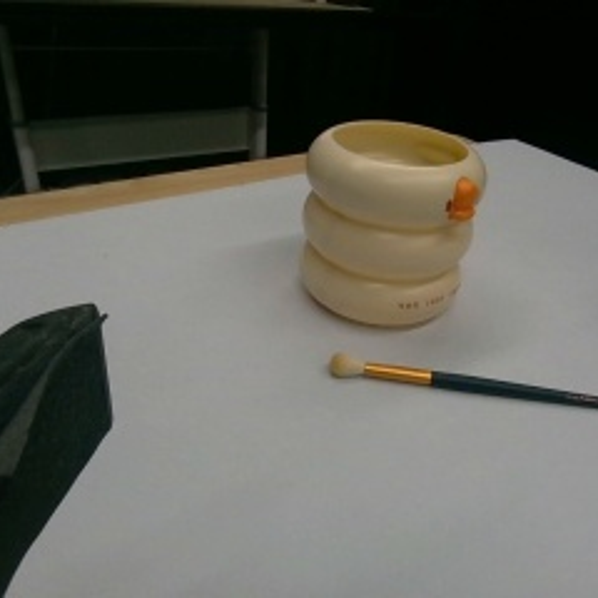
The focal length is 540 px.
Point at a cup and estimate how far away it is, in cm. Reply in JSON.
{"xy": [394, 225], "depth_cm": 28.4}
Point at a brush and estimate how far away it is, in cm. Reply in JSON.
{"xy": [482, 382], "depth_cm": 28.5}
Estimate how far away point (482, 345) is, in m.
0.322
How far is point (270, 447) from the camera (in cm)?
24.4
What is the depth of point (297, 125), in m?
2.292
